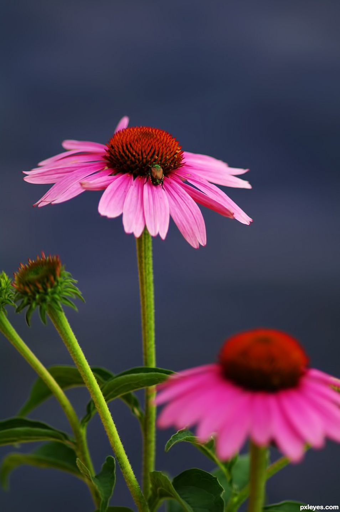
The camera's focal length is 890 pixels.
Input: Could you estimate how far the red-orange cone center @ [263, 360] is from the camera?
[A] 0.312 metres
[B] 0.147 metres
Output: [A] 0.312 metres
Input: Find the true width of the green stem @ [148, 348].
Output: 0.005 metres
Input: Give your best guess for how wide the flower bud @ [44, 286] is.
[A] 0.078 metres
[B] 0.046 metres
[C] 0.027 metres
Output: [C] 0.027 metres
Input: how long is the red-orange cone center @ [263, 360] actually, not in the image
[A] 0.031 metres
[B] 0.053 metres
Output: [A] 0.031 metres
Input: How far away does the flower bud @ [44, 286] sit from the point where this was shot?
[A] 0.266 metres
[B] 0.396 metres
Output: [B] 0.396 metres
